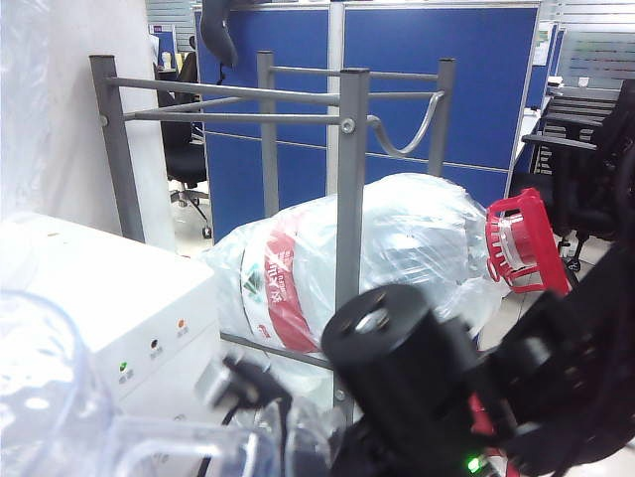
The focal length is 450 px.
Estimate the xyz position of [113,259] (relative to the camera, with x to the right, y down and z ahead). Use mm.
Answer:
(-153, 14, 326)

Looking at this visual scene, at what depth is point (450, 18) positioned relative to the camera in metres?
1.38

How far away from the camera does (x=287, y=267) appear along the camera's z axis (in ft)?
1.89

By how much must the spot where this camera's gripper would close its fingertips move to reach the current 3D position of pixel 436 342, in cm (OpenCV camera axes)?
(6.1, 1.0, 11.7)

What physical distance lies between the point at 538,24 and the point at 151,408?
144.1 cm

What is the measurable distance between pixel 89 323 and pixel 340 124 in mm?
253

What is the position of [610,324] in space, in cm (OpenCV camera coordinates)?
(13.3, 3.9, 21.1)

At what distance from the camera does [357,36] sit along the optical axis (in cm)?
154.1

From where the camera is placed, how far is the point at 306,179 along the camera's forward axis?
1.78m

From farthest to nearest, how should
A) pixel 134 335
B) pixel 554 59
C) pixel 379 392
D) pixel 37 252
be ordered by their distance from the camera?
pixel 554 59 → pixel 37 252 → pixel 134 335 → pixel 379 392

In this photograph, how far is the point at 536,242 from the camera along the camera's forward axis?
0.46m

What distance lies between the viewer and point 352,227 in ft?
1.43

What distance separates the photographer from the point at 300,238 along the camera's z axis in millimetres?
579

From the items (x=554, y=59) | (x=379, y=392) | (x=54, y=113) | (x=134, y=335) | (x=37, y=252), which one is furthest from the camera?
(x=554, y=59)

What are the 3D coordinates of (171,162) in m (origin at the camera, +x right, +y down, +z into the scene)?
(-0.894, -0.446, 2.605)

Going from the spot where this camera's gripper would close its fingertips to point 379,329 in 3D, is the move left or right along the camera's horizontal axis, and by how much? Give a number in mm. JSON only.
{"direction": "right", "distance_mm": 36}

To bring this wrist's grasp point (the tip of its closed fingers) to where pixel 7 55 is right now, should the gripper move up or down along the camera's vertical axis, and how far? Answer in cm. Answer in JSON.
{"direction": "up", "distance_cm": 12.7}

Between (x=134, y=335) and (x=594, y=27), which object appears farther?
(x=594, y=27)

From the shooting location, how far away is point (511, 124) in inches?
55.23

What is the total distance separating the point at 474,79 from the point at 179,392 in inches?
53.96

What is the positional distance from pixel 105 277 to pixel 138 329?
0.06 m

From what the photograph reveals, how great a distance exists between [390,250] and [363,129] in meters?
0.16

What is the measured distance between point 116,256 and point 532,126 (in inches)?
82.16

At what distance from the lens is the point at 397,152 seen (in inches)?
20.32

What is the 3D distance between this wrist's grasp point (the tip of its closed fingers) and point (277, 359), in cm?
54.5

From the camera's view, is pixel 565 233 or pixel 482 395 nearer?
pixel 482 395
